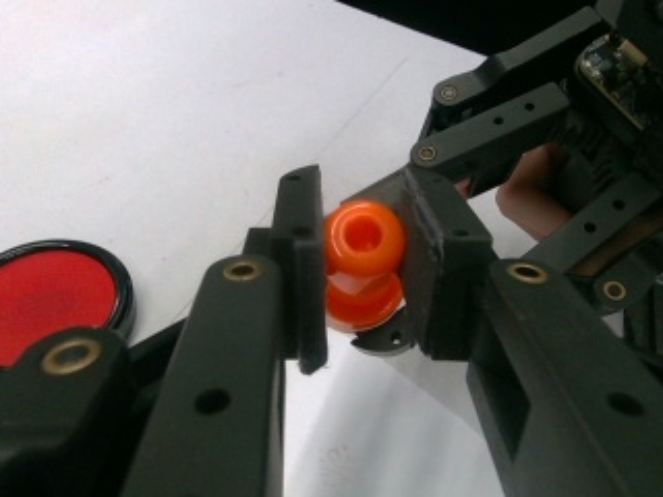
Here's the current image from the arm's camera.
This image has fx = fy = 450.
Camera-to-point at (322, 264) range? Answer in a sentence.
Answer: The range from the camera to the point at (322, 264) is 0.083 meters.
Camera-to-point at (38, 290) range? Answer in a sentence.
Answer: The range from the camera to the point at (38, 290) is 0.184 meters.
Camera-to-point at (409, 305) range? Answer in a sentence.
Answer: The range from the camera to the point at (409, 305) is 0.097 meters.
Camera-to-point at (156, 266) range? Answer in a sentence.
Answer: The range from the camera to the point at (156, 266) is 0.216 meters.
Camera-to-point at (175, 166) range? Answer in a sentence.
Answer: The range from the camera to the point at (175, 166) is 0.262 meters.
